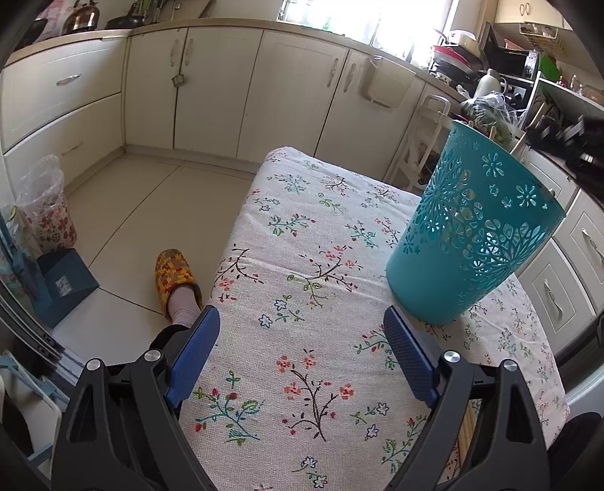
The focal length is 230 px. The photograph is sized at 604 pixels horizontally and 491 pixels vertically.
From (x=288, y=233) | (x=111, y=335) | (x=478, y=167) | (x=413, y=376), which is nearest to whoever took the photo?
(x=413, y=376)

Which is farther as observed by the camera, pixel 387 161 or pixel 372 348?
pixel 387 161

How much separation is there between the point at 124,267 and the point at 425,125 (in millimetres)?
1236

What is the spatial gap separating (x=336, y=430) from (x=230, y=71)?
1154 mm

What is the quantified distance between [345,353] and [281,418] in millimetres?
65

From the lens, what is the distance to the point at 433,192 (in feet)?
0.527

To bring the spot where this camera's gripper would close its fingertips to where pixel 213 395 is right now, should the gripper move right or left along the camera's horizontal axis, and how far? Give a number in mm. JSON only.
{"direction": "left", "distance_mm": 48}

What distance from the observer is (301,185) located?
29.6cm

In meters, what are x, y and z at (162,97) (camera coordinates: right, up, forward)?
(-0.688, 0.736, 0.831)

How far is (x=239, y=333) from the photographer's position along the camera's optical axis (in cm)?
13.8

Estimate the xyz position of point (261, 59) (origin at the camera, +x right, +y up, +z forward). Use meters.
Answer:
(-0.169, 0.790, 0.745)

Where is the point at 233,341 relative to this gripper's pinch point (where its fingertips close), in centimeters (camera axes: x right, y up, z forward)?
(-4.1, -2.5, 0.2)

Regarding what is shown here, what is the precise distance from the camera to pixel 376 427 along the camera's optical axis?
10.9cm

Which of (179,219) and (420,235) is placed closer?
(420,235)

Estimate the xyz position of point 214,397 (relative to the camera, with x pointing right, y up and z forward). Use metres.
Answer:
(-0.048, -0.084, 0.102)

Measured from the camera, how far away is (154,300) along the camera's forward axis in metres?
0.545

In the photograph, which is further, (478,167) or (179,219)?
(179,219)

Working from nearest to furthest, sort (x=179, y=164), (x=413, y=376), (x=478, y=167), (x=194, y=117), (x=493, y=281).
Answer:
(x=413, y=376), (x=478, y=167), (x=493, y=281), (x=194, y=117), (x=179, y=164)

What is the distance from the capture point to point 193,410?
3.64 inches

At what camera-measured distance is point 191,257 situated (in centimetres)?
69.3

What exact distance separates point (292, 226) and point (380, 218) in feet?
0.435

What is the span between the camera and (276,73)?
791mm

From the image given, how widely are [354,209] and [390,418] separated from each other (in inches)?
9.46

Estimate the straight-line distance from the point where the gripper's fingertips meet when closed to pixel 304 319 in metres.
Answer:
0.035

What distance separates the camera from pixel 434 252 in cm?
15.9

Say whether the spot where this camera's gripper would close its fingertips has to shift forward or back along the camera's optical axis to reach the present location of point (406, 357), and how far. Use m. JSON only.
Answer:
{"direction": "back", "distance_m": 0.046}

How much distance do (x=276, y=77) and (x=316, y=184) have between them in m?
0.818
